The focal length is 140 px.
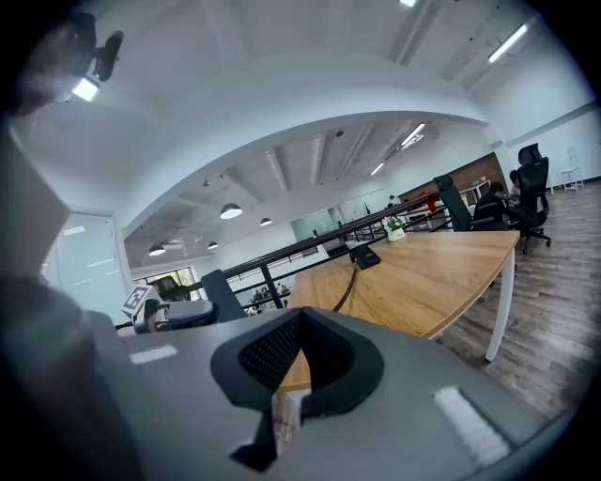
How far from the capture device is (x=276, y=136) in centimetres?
133.9

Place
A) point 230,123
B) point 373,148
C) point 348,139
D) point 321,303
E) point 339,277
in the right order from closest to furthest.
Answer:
1. point 321,303
2. point 339,277
3. point 230,123
4. point 348,139
5. point 373,148

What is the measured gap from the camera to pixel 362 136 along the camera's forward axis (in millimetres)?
3618

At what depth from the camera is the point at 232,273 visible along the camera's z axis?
51.16 inches

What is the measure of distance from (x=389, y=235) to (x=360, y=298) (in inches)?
29.44

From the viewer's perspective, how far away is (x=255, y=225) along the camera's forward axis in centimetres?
638.9

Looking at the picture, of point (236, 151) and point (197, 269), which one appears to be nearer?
point (236, 151)

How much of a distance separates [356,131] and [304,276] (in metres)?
4.483

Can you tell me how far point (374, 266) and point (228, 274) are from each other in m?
1.281

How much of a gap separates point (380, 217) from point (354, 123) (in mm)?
1249

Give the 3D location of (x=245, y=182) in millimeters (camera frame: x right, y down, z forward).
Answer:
(-2034, -1973, 4613)

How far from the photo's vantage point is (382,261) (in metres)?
0.713

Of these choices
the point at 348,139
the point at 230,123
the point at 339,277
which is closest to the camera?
the point at 339,277

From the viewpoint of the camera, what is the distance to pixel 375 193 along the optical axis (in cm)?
625.8

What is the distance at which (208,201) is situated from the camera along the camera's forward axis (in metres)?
4.365

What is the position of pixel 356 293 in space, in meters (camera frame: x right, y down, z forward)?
(0.207, 0.214, 0.515)

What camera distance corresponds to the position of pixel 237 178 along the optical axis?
412.8 cm

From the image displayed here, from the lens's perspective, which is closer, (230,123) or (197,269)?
(230,123)

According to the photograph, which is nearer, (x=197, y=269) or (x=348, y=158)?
(x=348, y=158)

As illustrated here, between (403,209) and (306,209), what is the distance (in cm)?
532.6

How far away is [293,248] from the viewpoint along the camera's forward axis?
1.323 m

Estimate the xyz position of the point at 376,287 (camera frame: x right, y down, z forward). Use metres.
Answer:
(0.282, 0.187, 0.500)

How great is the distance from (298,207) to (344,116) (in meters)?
5.184
